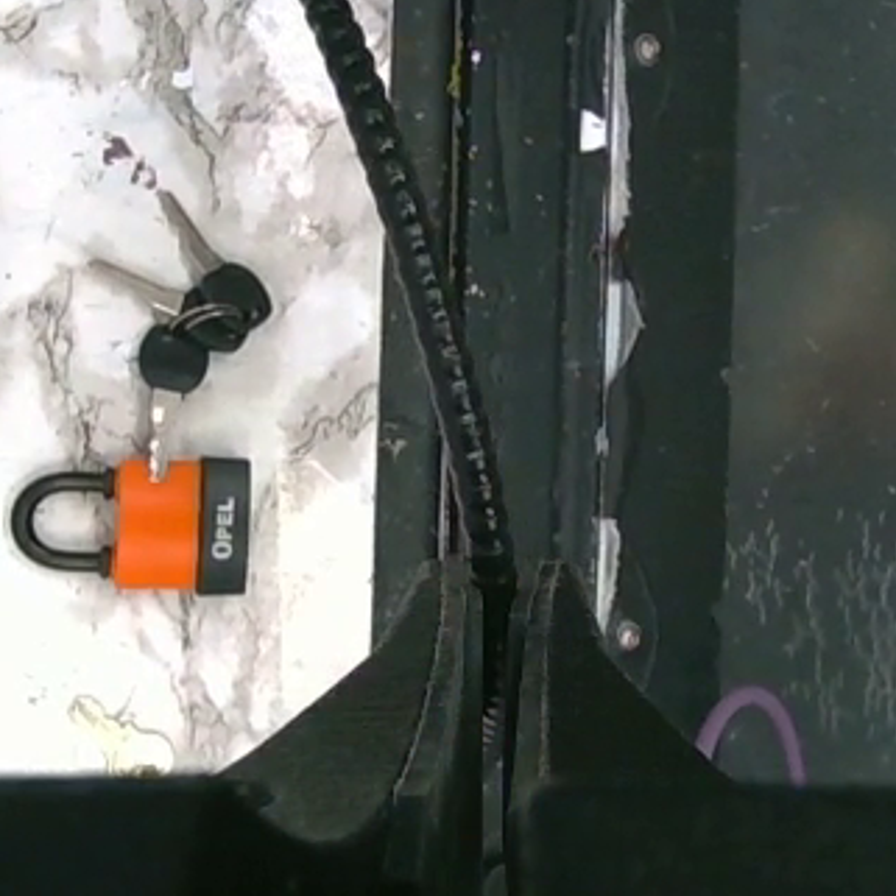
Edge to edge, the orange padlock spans 4.0cm.
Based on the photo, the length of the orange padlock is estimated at 7.2cm.
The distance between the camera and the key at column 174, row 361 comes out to 36.2cm.
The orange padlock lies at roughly 35.4cm from the camera.
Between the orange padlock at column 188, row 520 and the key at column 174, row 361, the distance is 5.3cm.
